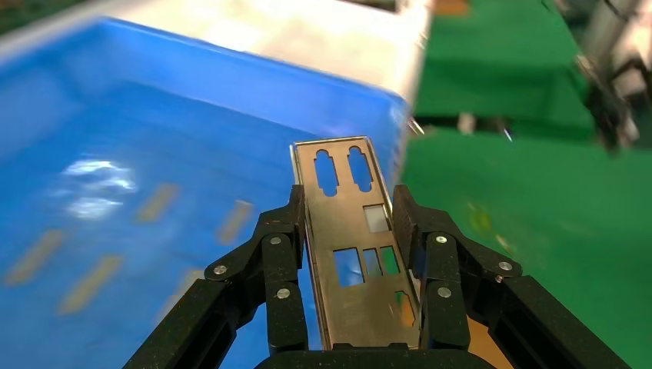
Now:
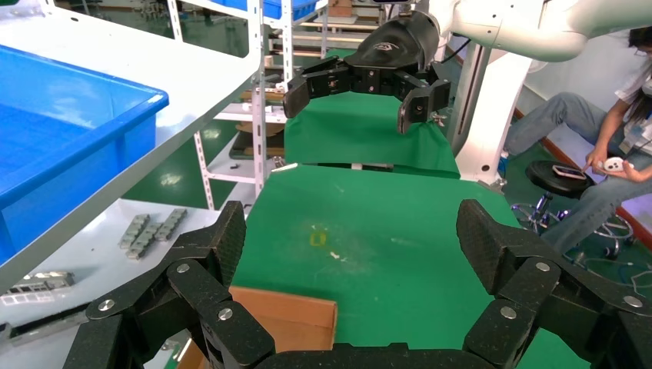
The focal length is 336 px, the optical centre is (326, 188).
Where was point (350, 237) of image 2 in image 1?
[516, 222]
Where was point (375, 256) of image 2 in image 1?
[548, 246]
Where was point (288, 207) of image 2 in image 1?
[438, 181]
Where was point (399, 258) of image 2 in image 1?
[577, 251]
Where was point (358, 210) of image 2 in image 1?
[517, 188]
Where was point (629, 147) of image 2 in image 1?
out of view
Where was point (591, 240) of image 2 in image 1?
out of view
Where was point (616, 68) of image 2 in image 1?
out of view
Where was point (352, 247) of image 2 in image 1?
[520, 234]
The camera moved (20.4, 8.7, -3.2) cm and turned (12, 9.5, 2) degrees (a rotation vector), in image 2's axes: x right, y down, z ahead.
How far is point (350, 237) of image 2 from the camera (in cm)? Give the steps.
In image 1: (516, 222)
Lens distortion: small
Corrected for the turn = (516, 222) rotated by (-12, -9.5, -2) degrees = (456, 285)
Shift in x = 456 − 350 = 106 px
Pixels from centre = 456 − 326 = 130 px
Depth = (focal length × move right − pixels from centre × move ahead) ÷ shift = (336 × 20.4 − 130 × (-3.2)) ÷ 106 = (6854.4 − (-416)) ÷ 106 = 7270.4 ÷ 106 = 68.6 cm
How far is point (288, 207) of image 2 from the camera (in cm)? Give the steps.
In image 1: (438, 181)
Lens distortion: small
Corrected for the turn = (438, 181) rotated by (-12, -9.5, -2) degrees = (381, 248)
Shift in x = 381 − 288 = 93 px
Pixels from centre = 381 − 326 = 55 px
Depth = (focal length × move right − pixels from centre × move ahead) ÷ shift = (336 × 20.4 − 55 × (-3.2)) ÷ 93 = (6854.4 − (-176)) ÷ 93 = 7030.4 ÷ 93 = 75.6 cm
